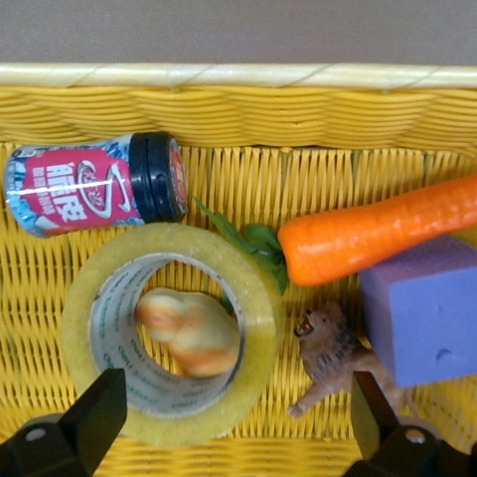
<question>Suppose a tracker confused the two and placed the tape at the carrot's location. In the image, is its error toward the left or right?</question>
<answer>Right</answer>
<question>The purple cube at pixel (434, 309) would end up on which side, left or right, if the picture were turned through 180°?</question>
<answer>Left</answer>
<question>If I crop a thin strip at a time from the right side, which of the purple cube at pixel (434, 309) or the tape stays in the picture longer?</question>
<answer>The tape</answer>
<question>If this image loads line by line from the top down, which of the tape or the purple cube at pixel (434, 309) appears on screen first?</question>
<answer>The purple cube</answer>
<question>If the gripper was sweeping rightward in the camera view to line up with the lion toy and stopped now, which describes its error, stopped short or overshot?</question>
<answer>Stopped short</answer>
